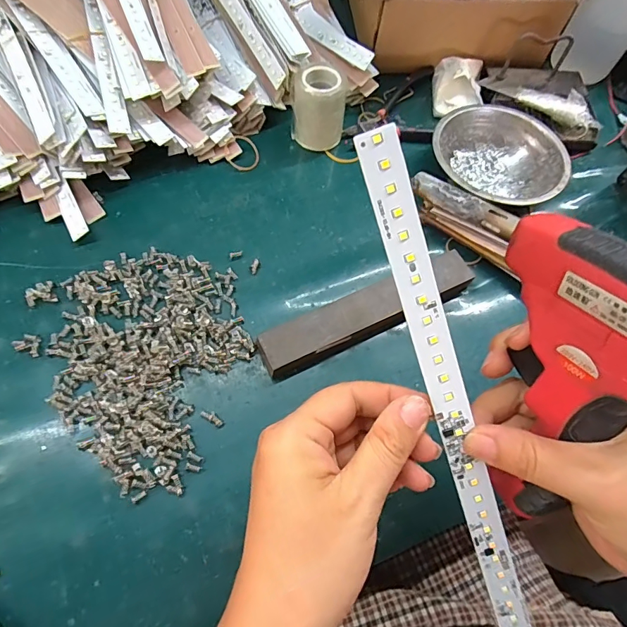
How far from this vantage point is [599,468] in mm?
176

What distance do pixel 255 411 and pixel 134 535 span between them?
0.112m

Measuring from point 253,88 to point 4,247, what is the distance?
26.7cm

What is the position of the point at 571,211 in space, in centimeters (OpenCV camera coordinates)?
(26.2, -10.3, 42.8)

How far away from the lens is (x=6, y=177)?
1.203 ft

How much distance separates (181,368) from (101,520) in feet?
0.369

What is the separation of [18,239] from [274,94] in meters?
0.272

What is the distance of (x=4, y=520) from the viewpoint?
0.281 metres

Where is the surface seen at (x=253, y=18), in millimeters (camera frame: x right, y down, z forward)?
(-58, -289, 416)

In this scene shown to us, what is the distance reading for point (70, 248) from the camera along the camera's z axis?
368 millimetres

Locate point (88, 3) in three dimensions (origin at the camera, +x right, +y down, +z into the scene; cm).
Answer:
(-20.6, -28.4, 38.9)

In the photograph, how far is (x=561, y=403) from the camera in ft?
0.630

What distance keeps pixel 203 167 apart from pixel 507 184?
1.002 feet

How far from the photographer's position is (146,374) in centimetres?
31.7

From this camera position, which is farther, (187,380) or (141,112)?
(141,112)

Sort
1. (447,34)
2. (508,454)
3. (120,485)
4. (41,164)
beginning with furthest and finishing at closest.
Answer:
(447,34)
(41,164)
(120,485)
(508,454)

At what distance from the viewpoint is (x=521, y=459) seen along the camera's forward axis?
0.619 feet

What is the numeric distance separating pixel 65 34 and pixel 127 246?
20.0 cm

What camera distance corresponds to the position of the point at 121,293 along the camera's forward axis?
34.7 cm

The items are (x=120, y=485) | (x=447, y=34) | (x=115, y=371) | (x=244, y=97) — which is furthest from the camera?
(x=447, y=34)

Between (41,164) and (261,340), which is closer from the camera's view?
(261,340)

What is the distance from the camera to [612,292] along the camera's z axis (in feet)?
0.529

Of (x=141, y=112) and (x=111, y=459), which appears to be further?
(x=141, y=112)
